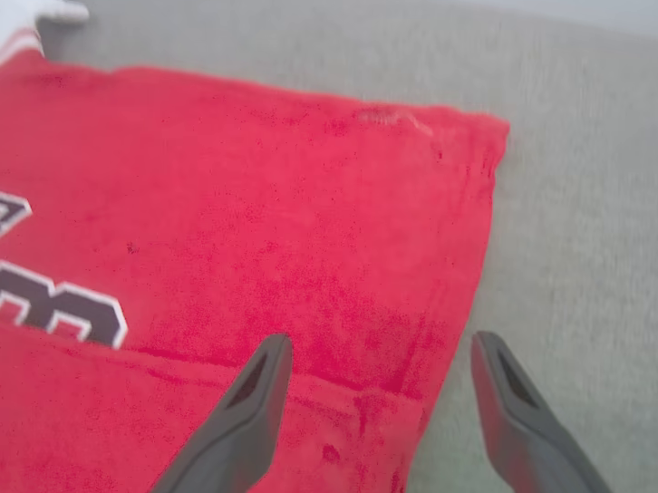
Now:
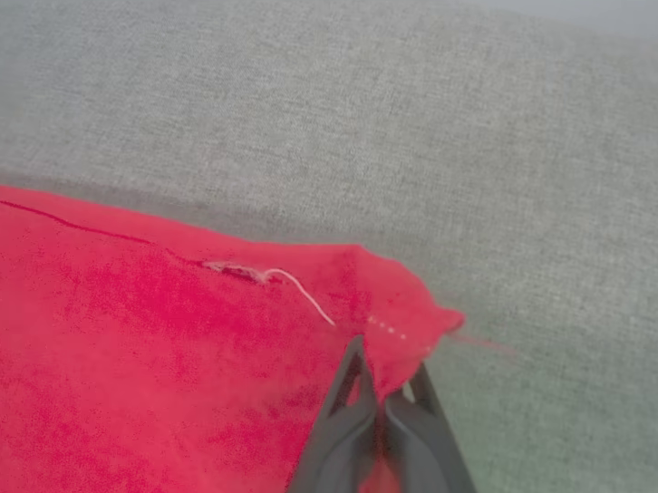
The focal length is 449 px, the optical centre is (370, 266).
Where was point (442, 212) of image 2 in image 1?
[476, 103]
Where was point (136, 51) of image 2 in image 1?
[256, 14]
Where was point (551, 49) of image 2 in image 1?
[547, 18]
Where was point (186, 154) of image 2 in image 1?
[295, 70]
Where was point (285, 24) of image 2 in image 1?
[361, 1]
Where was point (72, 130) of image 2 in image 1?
[212, 56]
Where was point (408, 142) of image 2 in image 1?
[450, 66]
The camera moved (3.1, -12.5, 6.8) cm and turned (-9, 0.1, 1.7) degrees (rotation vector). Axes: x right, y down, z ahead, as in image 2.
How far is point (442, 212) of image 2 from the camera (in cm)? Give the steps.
In image 1: (476, 103)
Lens distortion: small
Without the rotation = (476, 103) rotated by (9, -0.1, -1.7) degrees = (477, 14)
Shift in y = 14 - 212 = -198 px
Pixels from centre = 14 - 266 = -252 px
Depth = (focal length × move down - pixels from centre × move ahead) / shift = (449 × (-12.5) - (-252) × 6.8) / (-198) = (-5612.5 - (-1713.6)) / (-198) = -3898.9 / (-198) = 19.7 cm
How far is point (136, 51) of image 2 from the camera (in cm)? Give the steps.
In image 1: (256, 14)
Lens distortion: small
Without the rotation = (256, 14) rotated by (9, -0.1, -1.7) degrees = (233, -85)
Shift in y = -85 - 51 = -136 px
Pixels from centre = -85 - 266 = -351 px
Depth = (focal length × move down - pixels from centre × move ahead) / shift = (449 × (-12.5) - (-351) × 6.8) / (-136) = (-5612.5 - (-2386.8)) / (-136) = -3225.7 / (-136) = 23.7 cm
